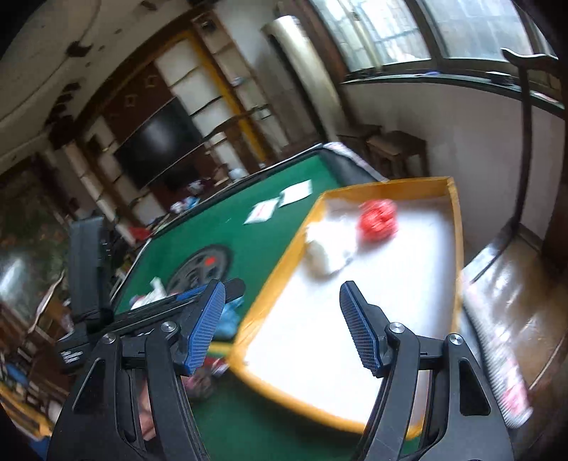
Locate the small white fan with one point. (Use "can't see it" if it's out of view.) can't see it
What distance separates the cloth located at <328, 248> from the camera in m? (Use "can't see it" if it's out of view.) 0.293 m
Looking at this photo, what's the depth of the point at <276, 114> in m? 2.214 m
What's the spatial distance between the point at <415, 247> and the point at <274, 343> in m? 0.228 m
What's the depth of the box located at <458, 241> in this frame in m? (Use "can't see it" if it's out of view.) 0.181 m
